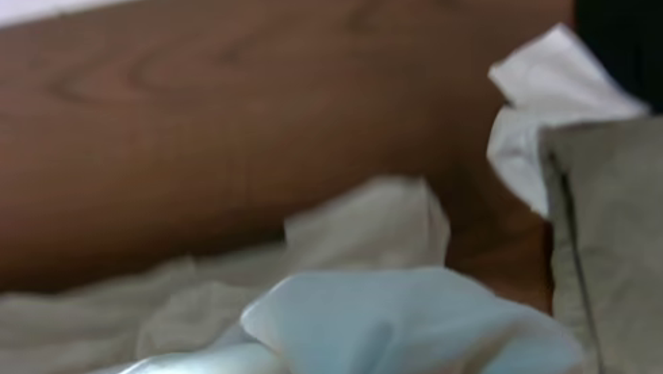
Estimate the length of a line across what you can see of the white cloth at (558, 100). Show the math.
Actual span ≈ 13.3 cm
Edge pixels: (494, 166), (597, 61)
Span in pixels = √((597 - 494)² + (166 - 61)²) = 147 px
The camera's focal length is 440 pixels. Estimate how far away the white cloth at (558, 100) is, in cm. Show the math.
Distance from the camera = focal length × actual span / span in pixels = 440 × 13.3 / 147 = 39.8 cm
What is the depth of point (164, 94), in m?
0.460
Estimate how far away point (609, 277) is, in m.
0.297
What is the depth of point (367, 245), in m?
0.367
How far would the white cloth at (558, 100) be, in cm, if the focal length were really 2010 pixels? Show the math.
Distance from the camera = focal length × actual span / span in pixels = 2010 × 13.3 / 147 = 181.9 cm
